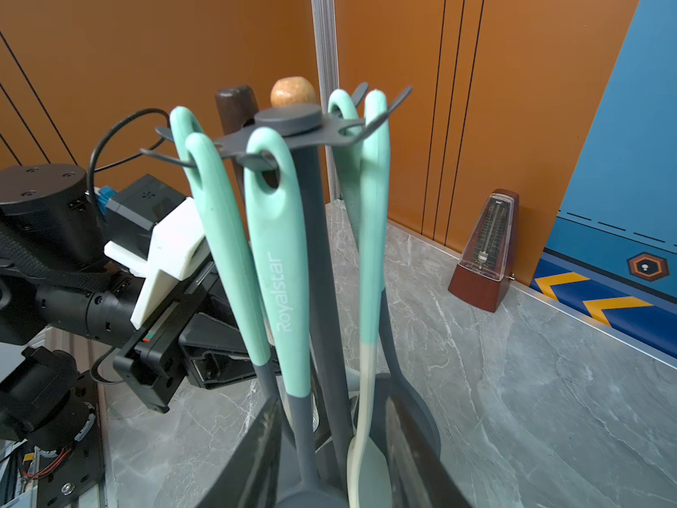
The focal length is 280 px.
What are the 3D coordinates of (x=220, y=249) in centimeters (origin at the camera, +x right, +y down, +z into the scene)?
(-4.6, -0.2, 11.1)

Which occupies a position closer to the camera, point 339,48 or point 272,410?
point 272,410

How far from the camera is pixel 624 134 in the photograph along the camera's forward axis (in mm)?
411

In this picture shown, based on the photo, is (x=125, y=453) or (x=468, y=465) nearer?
(x=468, y=465)

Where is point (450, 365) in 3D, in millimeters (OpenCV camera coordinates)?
(182, 168, 469)

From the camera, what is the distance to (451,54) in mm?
540

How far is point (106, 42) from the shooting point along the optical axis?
1.644 feet

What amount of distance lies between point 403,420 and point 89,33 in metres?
0.729

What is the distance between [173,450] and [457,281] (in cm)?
53.8

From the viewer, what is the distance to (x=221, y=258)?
113 millimetres

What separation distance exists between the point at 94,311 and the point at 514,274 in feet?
2.314

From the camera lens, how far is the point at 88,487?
0.372 m

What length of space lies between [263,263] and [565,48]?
55.9cm

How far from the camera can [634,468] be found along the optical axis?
350 mm

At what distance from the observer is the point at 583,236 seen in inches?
19.75

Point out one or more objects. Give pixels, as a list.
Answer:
- spatula (370, 467)

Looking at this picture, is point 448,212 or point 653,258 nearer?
point 653,258

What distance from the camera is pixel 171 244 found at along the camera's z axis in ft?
0.456
